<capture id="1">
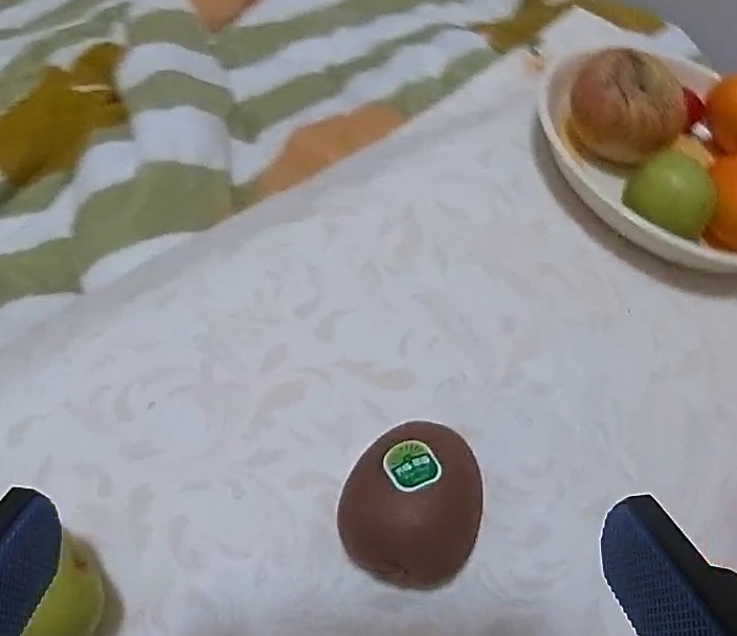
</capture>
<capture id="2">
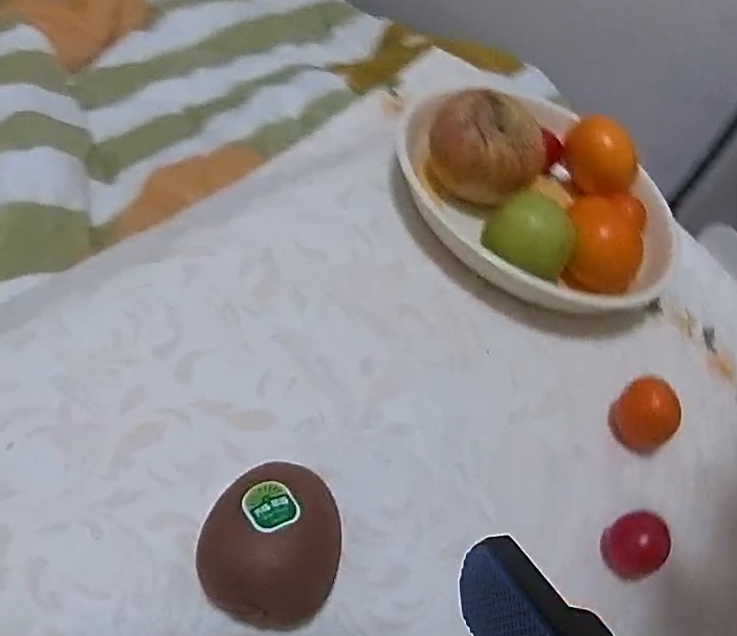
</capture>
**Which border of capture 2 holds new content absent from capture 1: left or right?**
right

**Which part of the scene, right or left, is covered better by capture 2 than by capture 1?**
right

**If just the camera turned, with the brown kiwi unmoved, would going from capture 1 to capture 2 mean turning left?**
no

